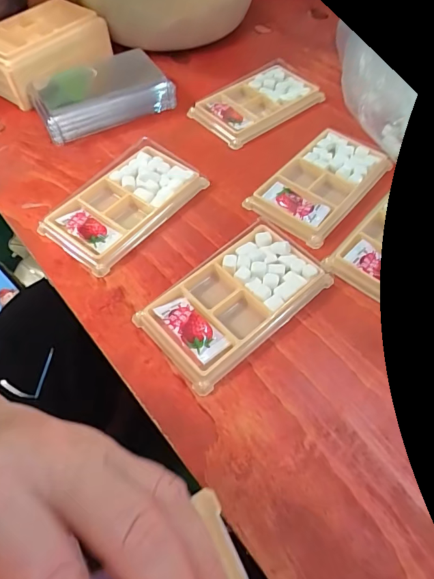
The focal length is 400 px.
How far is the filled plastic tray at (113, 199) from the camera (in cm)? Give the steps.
Edge pixels: (68, 254), (179, 158)
Actual size ≈ 12.9 cm
Size in the image = √((179 - 68)² + (254 - 158)²) = 147 px
Distance from the camera = focal length · actual size / size in the image = 400 · 12.9 / 147 = 35.1 cm
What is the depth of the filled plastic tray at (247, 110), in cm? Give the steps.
Edge pixels: (187, 116), (325, 96)
Actual size ≈ 15.4 cm
Size in the image = √((325 - 187)² + (116 - 96)²) = 139 px
Distance from the camera = focal length · actual size / size in the image = 400 · 15.4 / 139 = 44.3 cm
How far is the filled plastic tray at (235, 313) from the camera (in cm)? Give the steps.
Edge pixels: (173, 365), (303, 249)
Actual size ≈ 13.2 cm
Size in the image = √((303 - 173)² + (365 - 249)²) = 174 px
Distance from the camera = focal length · actual size / size in the image = 400 · 13.2 / 174 = 30.3 cm
